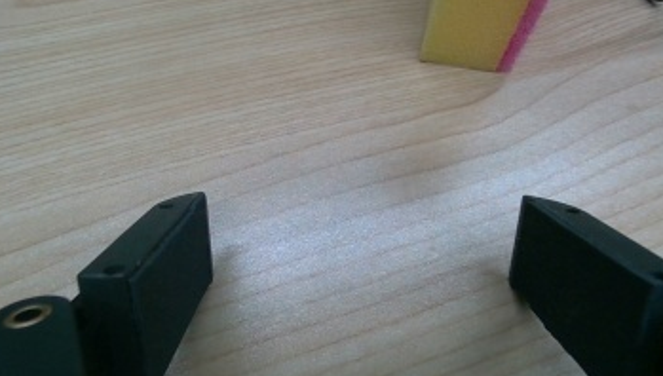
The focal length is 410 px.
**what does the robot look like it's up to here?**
Possibly approaching a sponge to grasp it

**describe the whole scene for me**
A light wood-grain surface fills most of the view, with two black gripper fingers coming in from the lower left and lower right. A yellow sponge with a pink side sits at the top edge, partly cut off. A small bit of something dark is also just visible in the top right corner.

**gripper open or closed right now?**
It's open, with a wide gap between the fingers.

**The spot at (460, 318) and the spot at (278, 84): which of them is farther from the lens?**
The spot at (278, 84).

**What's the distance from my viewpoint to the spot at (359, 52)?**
5.7 in.

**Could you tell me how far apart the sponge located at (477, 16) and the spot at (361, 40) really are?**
1.6 in.

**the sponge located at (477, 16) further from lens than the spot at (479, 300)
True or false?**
True.

